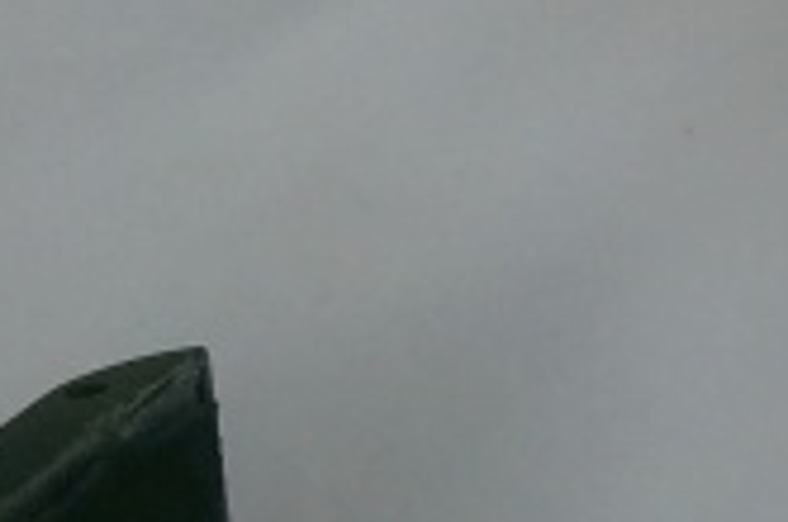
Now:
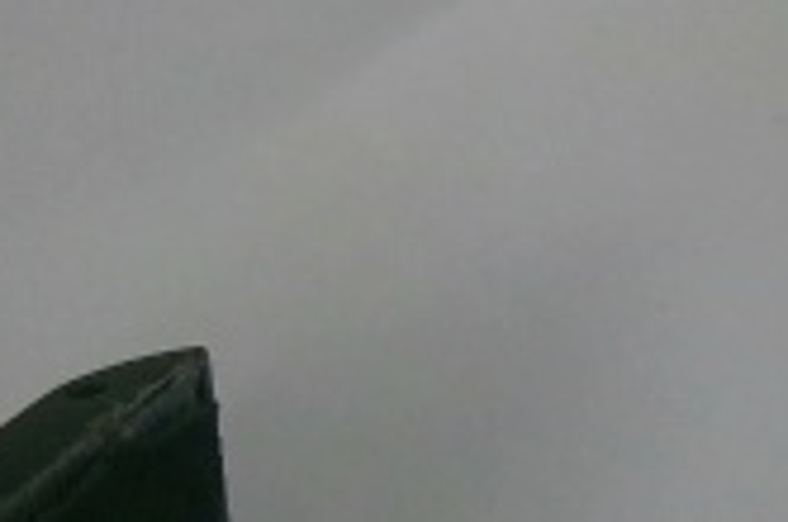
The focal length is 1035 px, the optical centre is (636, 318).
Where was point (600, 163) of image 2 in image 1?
[497, 172]
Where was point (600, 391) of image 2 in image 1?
[491, 413]
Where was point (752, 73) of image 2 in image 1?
[657, 76]
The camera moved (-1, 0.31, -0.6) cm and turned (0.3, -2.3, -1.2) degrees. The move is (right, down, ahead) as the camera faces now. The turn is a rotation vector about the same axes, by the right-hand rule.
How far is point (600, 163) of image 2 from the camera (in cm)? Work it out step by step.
Same point in image 1: (497, 172)
Lens distortion: small
Corrected for the turn = (497, 172) rotated by (-0.3, 2.3, 1.2) degrees = (542, 176)
Shift in x = 542 − 600 = -58 px
Pixels from centre = 542 − 636 = -94 px
Depth = (focal length × move right − pixels from centre × move ahead) / shift = (1035 × (-1) − (-94) × (-0.6)) / (-58) = (-1035 − 56.4) / (-58) = -1091.4 / (-58) = 18.8 cm
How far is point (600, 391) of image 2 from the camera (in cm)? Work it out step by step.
Same point in image 1: (491, 413)
Lens distortion: small
Corrected for the turn = (491, 413) rotated by (-0.3, 2.3, 1.2) degrees = (531, 415)
Shift in x = 531 − 600 = -69 px
Pixels from centre = 531 − 636 = -105 px
Depth = (focal length × move right − pixels from centre × move ahead) / shift = (1035 × (-1) − (-105) × (-0.6)) / (-69) = (-1035 − 63) / (-69) = -1098 / (-69) = 15.9 cm
